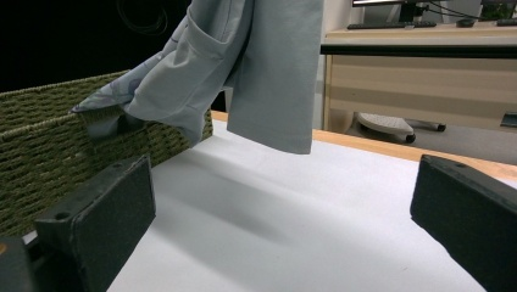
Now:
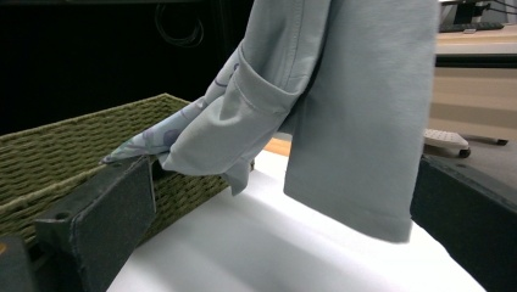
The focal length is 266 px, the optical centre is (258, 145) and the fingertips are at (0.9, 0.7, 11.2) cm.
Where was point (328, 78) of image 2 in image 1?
[256, 39]
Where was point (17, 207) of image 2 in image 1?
out of view
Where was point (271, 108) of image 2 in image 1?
[209, 54]
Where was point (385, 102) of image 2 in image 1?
[290, 53]
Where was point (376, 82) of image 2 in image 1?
[284, 38]
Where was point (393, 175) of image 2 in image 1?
[296, 105]
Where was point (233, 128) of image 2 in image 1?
[183, 69]
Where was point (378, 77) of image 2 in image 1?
[285, 35]
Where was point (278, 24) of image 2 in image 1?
out of view
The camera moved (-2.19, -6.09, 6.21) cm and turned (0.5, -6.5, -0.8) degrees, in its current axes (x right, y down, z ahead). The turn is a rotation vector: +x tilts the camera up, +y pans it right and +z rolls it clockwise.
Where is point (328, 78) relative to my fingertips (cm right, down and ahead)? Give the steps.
Match in image 1: (256, 39)
Lens distortion: small
Corrected for the turn = (256, 39) rotated by (-0.5, 6.5, 0.8) degrees = (288, 41)
Shift in x = 288 - 328 = -40 px
Pixels from centre = 288 - 258 = 30 px
Depth = (focal length * move right - pixels from centre * move ahead) / shift = (266 * (-2.19) - 30 * 6.21) / (-40) = (-582.54 - 186.3) / (-40) = -768.84 / (-40) = 19.2 cm
Right of the camera = (x - centre x) * depth / focal length = (328 - 258) * 19.2 / 266 = 5.1 cm
Down from the camera = (y - centre y) * depth / focal length = (78 - 145) * 19.2 / 266 = -4.8 cm
Offset = (right, down, depth) - fingertips = (5.1, -4.8, 19.2) - (0.9, 0.7, 11.2) = (4.2, -5.5, 8.0) cm
Between the fingers? no
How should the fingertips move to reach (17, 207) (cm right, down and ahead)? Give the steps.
Match in image 1: out of view, so can't triangulate
Depth ≈ 23.9 cm
Right of the camera = (x - centre x) * depth / focal length = (17 - 258) * 23.9 / 266 = -21.7 cm
Down from the camera = (y - centre y) * depth / focal length = (207 - 145) * 23.9 / 266 = 5.6 cm
Offset = (right, down, depth) - fingertips = (-21.7, 5.6, 23.9) - (0.9, 0.7, 11.2) = (-22.6, 4.9, 12.7) cm
Between the fingers? no
